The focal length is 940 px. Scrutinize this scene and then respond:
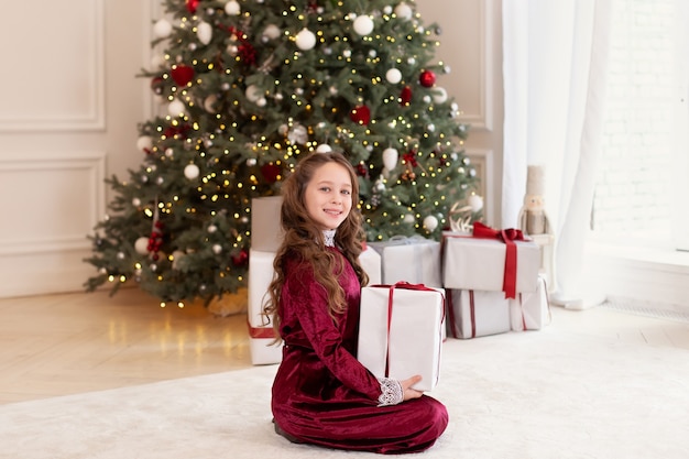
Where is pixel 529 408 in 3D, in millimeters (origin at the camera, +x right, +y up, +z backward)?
(641, -621, -3258)

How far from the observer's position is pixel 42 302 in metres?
5.38

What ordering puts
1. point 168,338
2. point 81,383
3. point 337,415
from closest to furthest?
1. point 337,415
2. point 81,383
3. point 168,338

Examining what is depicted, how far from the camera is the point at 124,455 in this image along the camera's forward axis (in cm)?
282

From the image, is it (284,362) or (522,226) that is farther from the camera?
(522,226)

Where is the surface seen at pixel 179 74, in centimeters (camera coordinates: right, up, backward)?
(-83, 78, -475)

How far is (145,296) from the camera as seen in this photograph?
5.54 m

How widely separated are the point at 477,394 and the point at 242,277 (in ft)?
5.18

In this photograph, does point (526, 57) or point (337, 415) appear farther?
point (526, 57)

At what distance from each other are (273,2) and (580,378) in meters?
2.38

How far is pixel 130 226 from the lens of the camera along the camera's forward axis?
5176 mm

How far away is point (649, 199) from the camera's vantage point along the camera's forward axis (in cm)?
538

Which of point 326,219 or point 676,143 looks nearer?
point 326,219

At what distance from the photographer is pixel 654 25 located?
523 cm

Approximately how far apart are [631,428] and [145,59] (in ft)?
12.7

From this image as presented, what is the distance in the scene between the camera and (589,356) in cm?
402

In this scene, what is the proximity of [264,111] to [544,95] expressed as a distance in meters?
1.62

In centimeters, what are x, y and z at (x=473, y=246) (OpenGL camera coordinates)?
(58, -7, -425)

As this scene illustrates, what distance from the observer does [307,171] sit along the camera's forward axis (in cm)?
288

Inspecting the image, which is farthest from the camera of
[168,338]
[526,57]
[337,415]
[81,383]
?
[526,57]

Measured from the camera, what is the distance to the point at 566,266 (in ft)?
16.6

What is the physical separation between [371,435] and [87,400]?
3.87 feet

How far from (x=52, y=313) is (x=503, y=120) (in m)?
2.77
